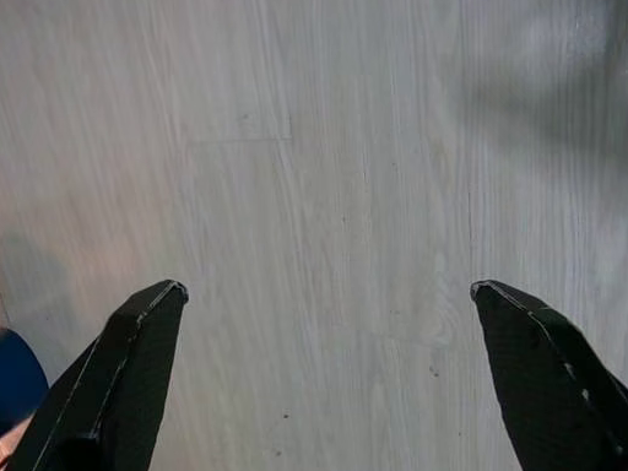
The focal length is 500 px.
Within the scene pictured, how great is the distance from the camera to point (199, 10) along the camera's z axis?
511 millimetres

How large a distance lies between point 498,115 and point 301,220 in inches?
8.95

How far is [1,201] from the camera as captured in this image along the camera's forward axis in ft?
2.89

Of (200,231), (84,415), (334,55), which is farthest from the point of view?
(200,231)

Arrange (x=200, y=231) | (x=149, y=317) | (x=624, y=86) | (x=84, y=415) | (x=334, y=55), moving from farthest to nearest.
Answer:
(x=200, y=231), (x=334, y=55), (x=624, y=86), (x=149, y=317), (x=84, y=415)

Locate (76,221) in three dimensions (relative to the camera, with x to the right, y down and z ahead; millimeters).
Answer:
(-375, -22, 766)

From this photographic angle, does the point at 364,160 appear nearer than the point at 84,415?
No

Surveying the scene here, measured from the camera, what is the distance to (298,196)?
1.734 feet

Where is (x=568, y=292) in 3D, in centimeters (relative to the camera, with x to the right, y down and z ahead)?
(20.8, 4.6, 41.8)

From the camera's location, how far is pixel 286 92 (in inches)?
19.29

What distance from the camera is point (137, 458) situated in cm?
8.0

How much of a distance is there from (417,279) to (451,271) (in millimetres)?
36

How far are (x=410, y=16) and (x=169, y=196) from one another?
1.226 ft

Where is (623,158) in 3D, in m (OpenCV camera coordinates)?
(0.223, -0.056, 0.365)

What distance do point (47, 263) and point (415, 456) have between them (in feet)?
2.22

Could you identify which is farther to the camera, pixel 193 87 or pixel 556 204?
pixel 193 87

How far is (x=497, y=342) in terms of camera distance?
0.11 metres

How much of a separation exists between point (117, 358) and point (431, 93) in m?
0.39

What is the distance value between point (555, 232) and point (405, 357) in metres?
0.20

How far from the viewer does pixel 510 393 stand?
0.327 ft

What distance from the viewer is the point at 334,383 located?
597 millimetres

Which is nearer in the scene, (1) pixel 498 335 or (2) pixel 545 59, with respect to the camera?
(1) pixel 498 335

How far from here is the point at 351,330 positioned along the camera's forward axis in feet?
1.82
